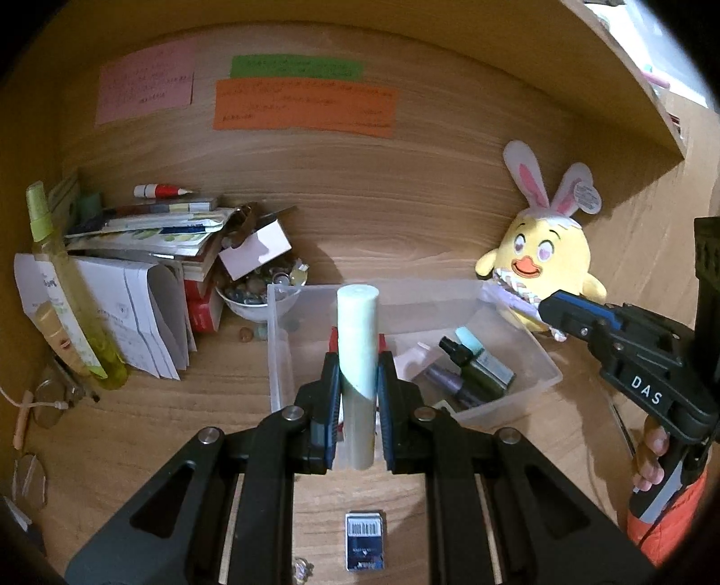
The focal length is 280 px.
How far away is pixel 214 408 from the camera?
217mm

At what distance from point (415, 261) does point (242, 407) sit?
1.008ft

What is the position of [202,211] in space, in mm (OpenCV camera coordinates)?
(-156, -79, 235)

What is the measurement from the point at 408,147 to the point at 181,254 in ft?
0.906

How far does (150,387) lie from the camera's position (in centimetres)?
21.2

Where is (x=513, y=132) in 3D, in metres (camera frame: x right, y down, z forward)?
(0.221, -0.228, 0.304)

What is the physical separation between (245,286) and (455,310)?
252 mm

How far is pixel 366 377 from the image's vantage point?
0.347 ft

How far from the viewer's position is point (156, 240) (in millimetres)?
185

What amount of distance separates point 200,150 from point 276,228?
14.2 cm

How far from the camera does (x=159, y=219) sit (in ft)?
0.662

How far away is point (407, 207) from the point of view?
35.5 cm

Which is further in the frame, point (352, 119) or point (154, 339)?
point (352, 119)

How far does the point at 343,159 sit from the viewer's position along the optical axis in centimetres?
30.0

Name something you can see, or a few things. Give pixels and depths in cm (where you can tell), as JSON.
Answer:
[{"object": "clear bin", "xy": [281, 360]}, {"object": "blue card", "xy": [365, 535]}, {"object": "pale green tube", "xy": [357, 355], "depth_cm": 10.4}]

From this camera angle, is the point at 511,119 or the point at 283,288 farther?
the point at 511,119

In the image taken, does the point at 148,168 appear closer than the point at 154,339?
No

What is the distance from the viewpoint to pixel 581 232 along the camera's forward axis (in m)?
0.286
